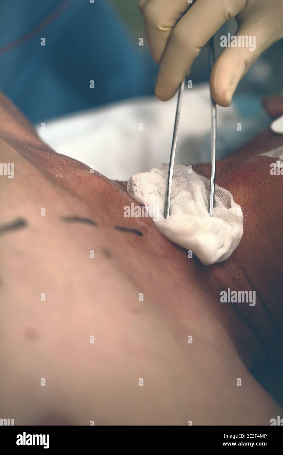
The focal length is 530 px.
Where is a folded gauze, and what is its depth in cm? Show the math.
Pixel: (191, 211)
Edge pixels: (134, 174), (237, 245)
Size in the image = sqrt((237 - 134)^2 + (245 - 174)^2) = 125 px
Real size ≈ 8.7 cm
Depth = focal length * real size / size in the image = 530 * 8.7 / 125 = 36.9 cm
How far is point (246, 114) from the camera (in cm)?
57.7
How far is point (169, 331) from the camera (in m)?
0.331
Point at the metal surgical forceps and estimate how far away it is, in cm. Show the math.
Pixel: (213, 142)
Edge pixels: (168, 217), (211, 38)
Size in the image = sqrt((211 - 168)^2 + (217 - 38)^2) = 184 px
Real size ≈ 13.7 cm
Depth = focal length * real size / size in the image = 530 * 13.7 / 184 = 39.5 cm
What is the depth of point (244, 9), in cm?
44.4
